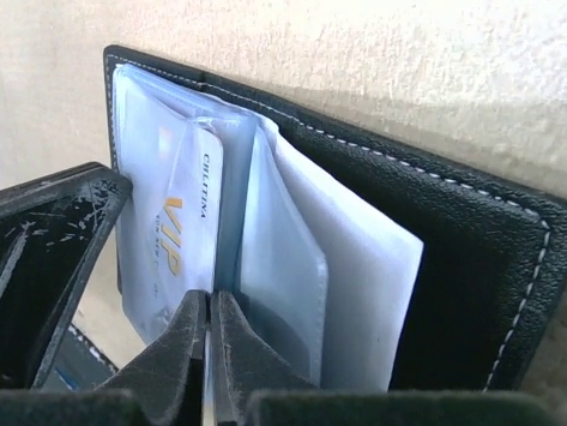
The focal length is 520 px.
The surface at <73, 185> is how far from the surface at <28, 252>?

About 2.5 cm

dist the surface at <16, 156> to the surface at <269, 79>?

About 24.7 cm

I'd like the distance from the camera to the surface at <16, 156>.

About 31.2 cm

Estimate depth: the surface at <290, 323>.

About 12.8 cm

